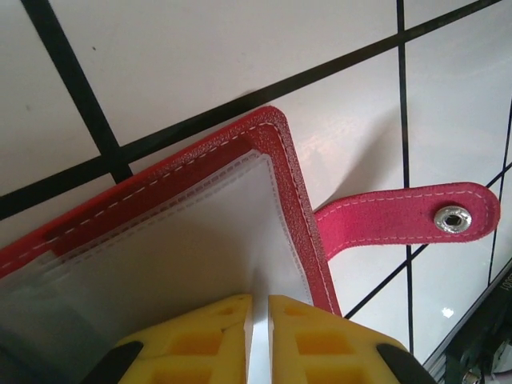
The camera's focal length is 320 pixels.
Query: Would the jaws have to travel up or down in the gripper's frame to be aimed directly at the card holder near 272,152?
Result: Up.
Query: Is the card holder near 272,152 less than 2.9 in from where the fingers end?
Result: Yep.
